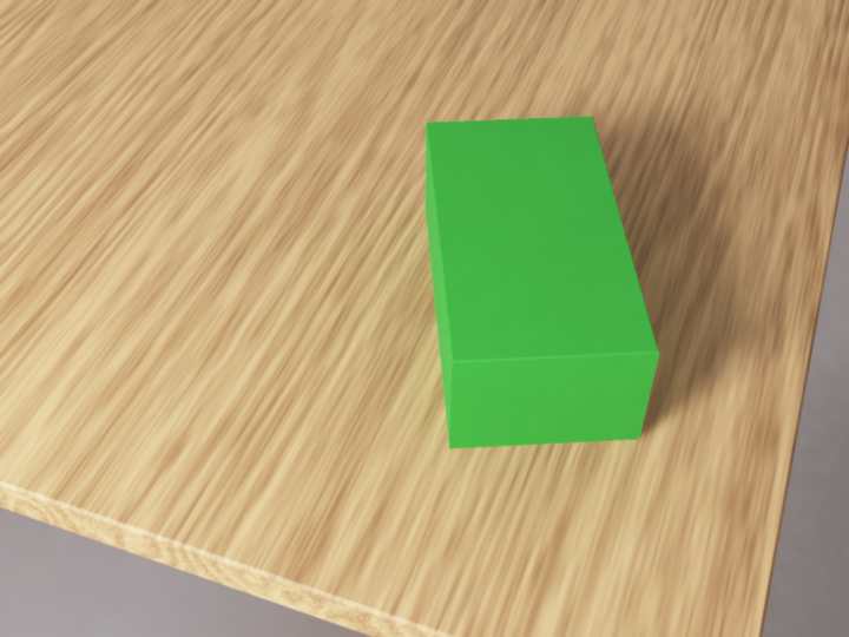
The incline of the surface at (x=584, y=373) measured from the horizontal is 90 degrees.
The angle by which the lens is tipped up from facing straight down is 43 degrees.
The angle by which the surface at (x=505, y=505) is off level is 0 degrees.
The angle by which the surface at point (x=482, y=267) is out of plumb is 90 degrees.
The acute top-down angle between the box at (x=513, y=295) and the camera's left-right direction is 86 degrees.
